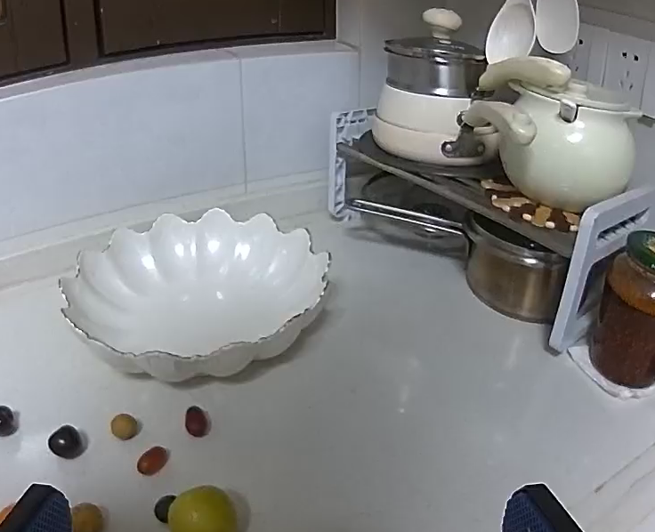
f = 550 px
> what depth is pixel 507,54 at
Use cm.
59.0 centimeters
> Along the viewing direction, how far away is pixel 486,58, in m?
0.603 meters
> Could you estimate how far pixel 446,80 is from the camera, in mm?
615 millimeters
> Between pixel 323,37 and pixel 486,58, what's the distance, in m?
0.297 meters
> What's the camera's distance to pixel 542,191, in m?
0.550 meters
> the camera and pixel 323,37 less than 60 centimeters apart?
nope
